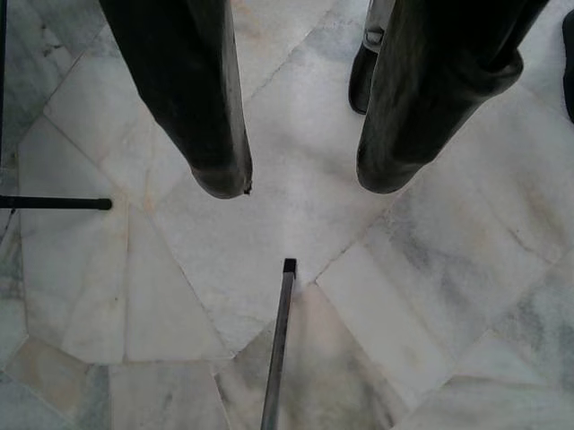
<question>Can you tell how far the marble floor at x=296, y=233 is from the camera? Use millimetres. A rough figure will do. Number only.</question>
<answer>646</answer>
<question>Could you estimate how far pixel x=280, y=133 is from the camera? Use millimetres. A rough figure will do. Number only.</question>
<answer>632</answer>
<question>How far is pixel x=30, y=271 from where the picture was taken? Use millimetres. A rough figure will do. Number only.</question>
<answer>743</answer>
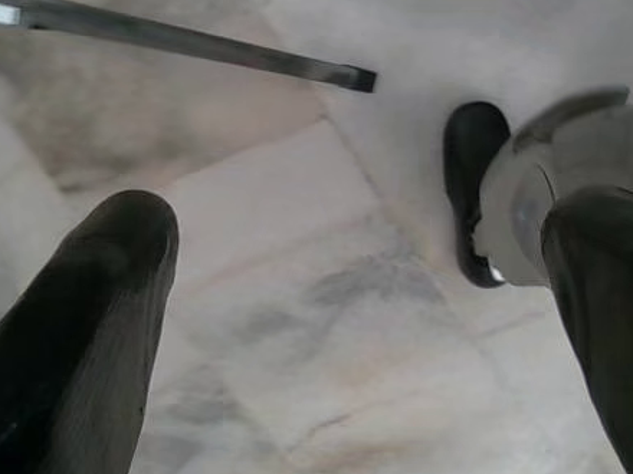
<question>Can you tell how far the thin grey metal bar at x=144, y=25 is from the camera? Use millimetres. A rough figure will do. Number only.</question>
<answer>356</answer>
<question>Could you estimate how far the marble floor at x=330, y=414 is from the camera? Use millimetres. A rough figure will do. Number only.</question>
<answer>655</answer>
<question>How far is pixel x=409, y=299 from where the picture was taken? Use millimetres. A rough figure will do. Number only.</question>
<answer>613</answer>
